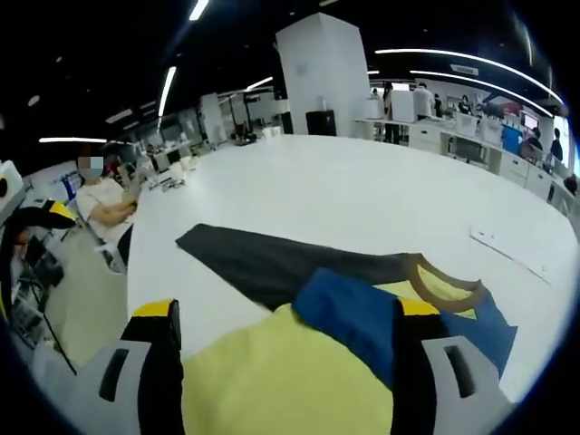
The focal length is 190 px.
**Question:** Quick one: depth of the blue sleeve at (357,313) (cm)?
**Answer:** Around 19 cm.

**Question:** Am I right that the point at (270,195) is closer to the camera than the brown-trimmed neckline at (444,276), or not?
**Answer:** No.

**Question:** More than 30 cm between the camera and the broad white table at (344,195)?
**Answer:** Yes.

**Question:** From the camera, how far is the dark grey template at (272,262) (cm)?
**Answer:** Around 30 cm.

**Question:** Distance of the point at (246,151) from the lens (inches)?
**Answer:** Around 44 in.

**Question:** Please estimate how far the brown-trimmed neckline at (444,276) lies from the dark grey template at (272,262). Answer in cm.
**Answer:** Around 28 cm.

